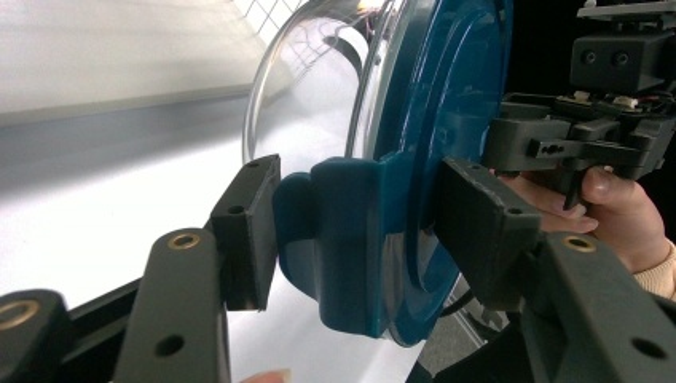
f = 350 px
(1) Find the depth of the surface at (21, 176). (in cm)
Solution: 19.5 cm
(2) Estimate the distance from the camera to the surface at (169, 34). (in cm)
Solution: 31.0 cm
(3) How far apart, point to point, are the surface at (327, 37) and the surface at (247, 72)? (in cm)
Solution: 25.8 cm
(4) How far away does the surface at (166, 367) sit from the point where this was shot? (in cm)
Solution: 4.7 cm
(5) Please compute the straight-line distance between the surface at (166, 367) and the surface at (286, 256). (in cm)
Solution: 6.3 cm
